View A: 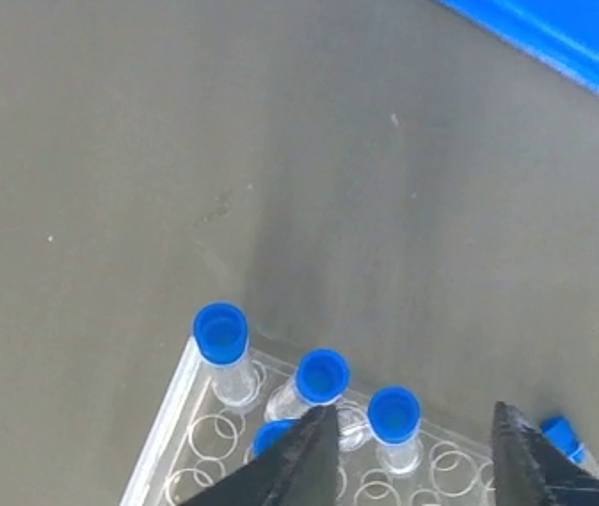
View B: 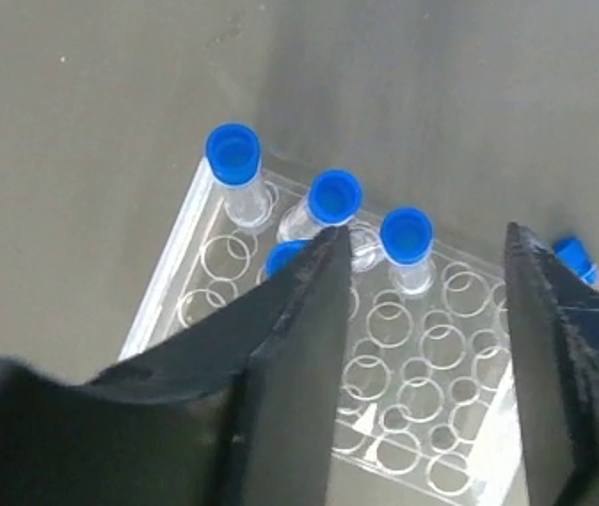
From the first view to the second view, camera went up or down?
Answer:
Down
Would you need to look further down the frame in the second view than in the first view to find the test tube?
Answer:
No
